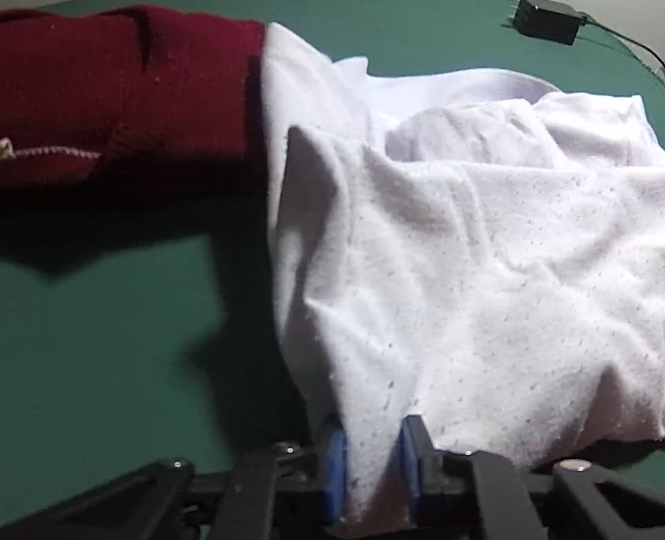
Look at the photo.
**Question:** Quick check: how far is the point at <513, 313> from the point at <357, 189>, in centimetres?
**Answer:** 6.6

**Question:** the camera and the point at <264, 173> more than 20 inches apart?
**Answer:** nope

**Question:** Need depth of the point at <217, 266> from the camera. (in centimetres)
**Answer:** 24.0

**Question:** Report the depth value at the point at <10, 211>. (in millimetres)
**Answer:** 248

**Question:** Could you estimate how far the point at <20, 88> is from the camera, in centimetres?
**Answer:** 21.6

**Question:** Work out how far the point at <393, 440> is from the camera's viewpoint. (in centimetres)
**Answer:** 13.5

